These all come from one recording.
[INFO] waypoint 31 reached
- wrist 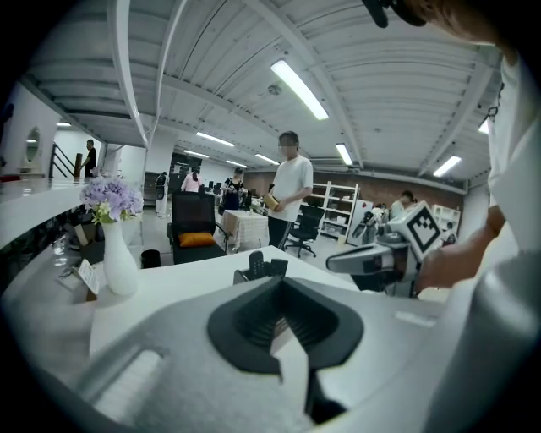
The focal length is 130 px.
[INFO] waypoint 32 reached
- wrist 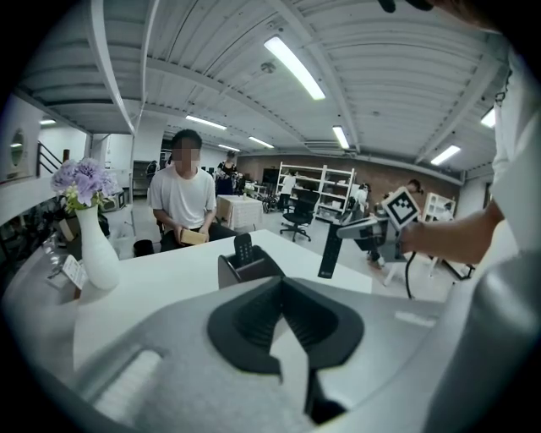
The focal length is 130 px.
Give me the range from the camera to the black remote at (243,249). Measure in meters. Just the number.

0.27

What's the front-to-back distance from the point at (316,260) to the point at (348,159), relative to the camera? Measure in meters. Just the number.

3.55

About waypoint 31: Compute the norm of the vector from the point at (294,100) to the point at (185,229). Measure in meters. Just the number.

2.66

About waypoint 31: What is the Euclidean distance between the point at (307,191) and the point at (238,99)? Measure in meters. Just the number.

2.40

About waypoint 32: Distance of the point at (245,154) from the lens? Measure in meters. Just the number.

6.08

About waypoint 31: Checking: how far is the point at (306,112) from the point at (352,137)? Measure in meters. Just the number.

1.10

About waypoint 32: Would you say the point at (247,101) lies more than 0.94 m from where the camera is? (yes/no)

yes

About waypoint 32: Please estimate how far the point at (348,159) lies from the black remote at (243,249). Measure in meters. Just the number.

5.11

